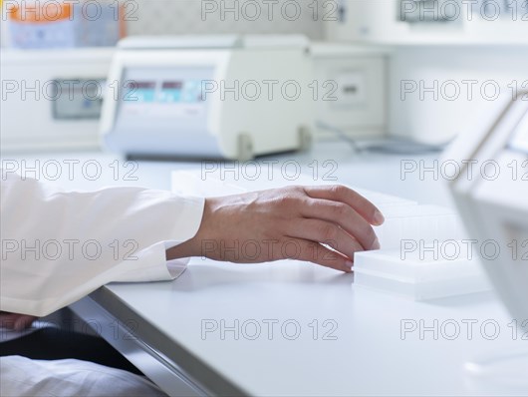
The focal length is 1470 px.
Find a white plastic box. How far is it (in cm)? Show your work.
Location: (421, 256)
Edge pixels: (357, 253), (477, 259)
Size in the image = √((477 - 357)² + (259 - 253)²) = 120 px
True size ≈ 11.9 cm
Distance = focal length · true size / size in the image = 1470 · 11.9 / 120 = 145.8 cm
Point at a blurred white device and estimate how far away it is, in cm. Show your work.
Location: (208, 97)
Edge pixels: (105, 101), (308, 91)
Size in the image = √((308 - 105)² + (101 - 91)²) = 203 px
True size ≈ 33.6 cm
Distance = focal length · true size / size in the image = 1470 · 33.6 / 203 = 243.3 cm
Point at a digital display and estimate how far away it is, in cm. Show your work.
Location: (163, 98)
Edge pixels: (119, 103), (205, 94)
Size in the image = √((205 - 119)² + (103 - 94)²) = 86 px
True size ≈ 14.3 cm
Distance = focal length · true size / size in the image = 1470 · 14.3 / 86 = 244.4 cm
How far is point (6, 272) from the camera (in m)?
1.502
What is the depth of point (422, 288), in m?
1.403
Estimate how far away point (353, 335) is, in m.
1.291
